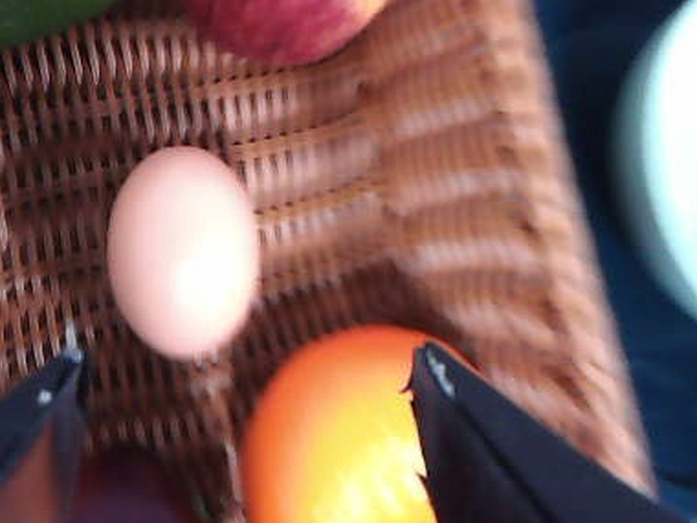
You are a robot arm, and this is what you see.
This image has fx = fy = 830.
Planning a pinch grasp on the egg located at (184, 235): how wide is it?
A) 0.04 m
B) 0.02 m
A
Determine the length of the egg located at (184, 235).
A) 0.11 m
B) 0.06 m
B
